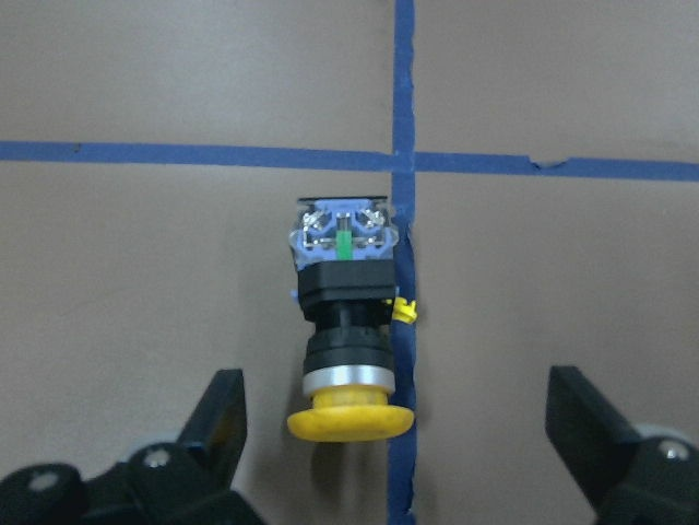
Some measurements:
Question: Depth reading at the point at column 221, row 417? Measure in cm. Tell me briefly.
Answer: 12 cm from the camera.

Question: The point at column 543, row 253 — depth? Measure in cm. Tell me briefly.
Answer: The depth is 20 cm.

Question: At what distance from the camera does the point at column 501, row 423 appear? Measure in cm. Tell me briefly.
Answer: About 18 cm from the camera.

